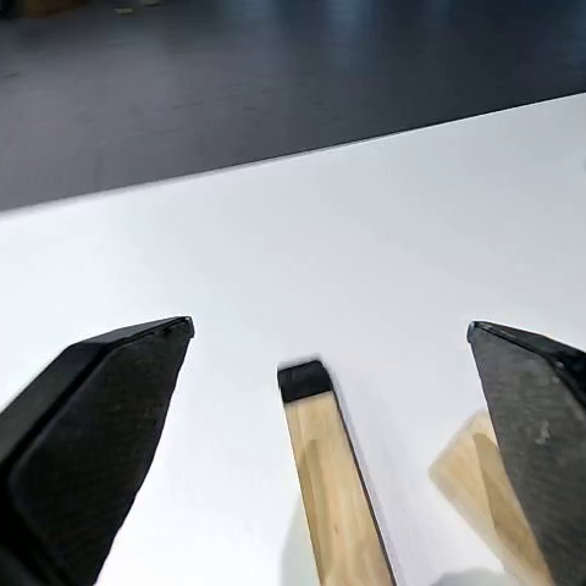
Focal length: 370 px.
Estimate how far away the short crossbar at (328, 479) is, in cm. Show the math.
Actual size: about 2.5 cm
Opposite edges: (301, 487), (361, 470)
Size in pixels = sqrt((361 - 301)^2 + (487 - 470)^2) = 62 px
Depth = focal length * actual size / size in pixels = 370 * 2.5 / 62 = 14.9 cm
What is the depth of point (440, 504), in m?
0.16
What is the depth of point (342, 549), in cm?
13.5
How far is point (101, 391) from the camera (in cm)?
6.4
